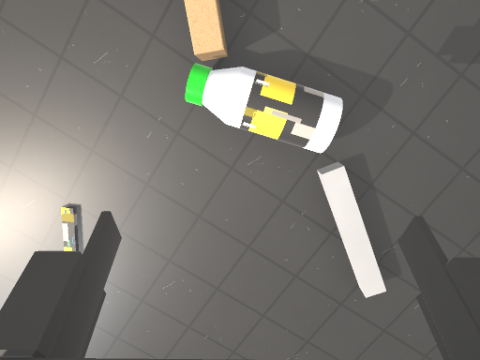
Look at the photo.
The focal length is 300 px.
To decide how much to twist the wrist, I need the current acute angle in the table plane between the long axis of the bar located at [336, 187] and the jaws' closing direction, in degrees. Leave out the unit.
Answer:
66
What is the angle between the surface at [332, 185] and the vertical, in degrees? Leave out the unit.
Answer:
89
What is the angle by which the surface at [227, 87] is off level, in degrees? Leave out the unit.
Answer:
26
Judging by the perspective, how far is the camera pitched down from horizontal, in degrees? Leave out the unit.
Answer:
75
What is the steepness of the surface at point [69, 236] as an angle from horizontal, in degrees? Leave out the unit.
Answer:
1
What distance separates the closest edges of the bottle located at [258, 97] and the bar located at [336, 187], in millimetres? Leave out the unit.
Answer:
20
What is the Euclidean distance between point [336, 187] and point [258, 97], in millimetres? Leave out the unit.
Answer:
105
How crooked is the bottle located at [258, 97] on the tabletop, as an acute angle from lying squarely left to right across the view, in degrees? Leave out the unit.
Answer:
17
